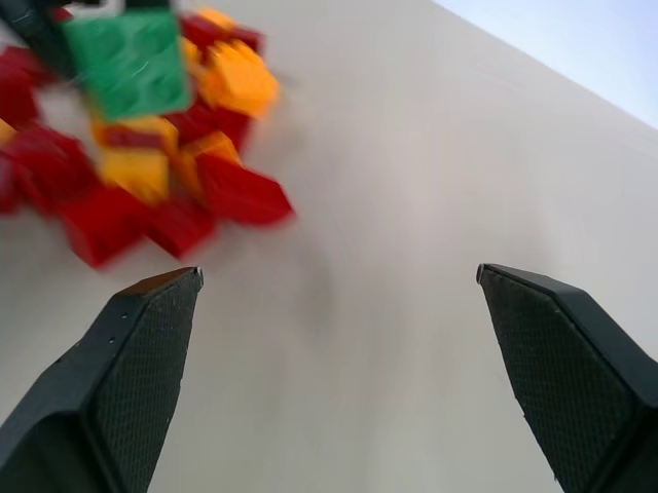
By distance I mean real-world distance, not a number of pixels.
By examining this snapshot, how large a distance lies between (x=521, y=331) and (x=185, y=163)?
19.3 cm

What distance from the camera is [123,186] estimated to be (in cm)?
20.0

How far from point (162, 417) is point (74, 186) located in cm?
16.4

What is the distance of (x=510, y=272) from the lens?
0.09m

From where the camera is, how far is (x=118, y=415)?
6.0 cm

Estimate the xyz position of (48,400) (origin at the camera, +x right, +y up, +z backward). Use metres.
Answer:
(-0.038, -0.021, -0.055)

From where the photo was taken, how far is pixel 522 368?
0.08 m

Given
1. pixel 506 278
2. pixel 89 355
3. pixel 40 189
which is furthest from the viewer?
pixel 40 189

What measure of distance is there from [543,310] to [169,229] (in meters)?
0.18

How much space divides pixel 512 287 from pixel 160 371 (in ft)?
0.24

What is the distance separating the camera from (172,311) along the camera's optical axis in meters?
0.08

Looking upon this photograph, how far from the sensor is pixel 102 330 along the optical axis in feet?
0.21

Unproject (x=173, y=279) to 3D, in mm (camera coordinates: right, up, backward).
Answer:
(-32, -7, -87)

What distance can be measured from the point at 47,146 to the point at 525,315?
0.22 metres

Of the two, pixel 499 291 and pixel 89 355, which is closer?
pixel 89 355

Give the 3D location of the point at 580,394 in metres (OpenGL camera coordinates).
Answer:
(0.041, -0.024, -0.065)

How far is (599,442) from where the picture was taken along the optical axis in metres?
0.06

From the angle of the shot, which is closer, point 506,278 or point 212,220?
point 506,278

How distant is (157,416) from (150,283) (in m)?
0.03

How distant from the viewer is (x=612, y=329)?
66mm

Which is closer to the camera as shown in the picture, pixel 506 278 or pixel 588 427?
pixel 588 427

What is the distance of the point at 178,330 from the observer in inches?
3.41

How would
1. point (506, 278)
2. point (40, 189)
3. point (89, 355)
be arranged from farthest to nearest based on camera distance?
1. point (40, 189)
2. point (506, 278)
3. point (89, 355)
